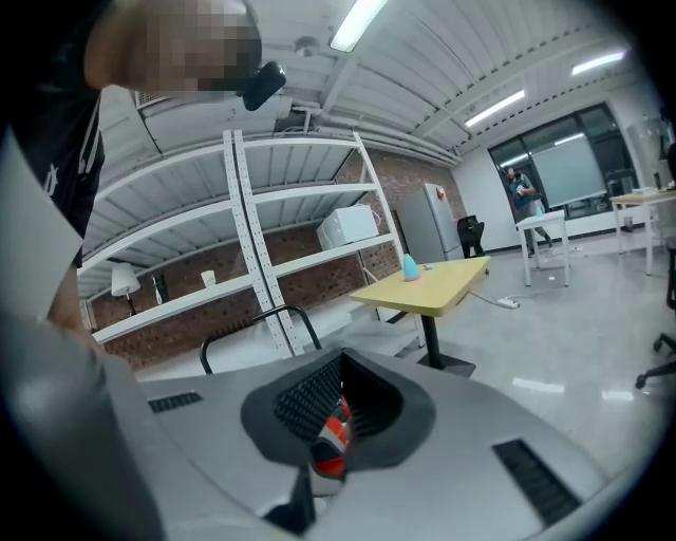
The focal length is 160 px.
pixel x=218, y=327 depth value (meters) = 1.2
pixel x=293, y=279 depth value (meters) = 1.5
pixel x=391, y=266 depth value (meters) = 2.1
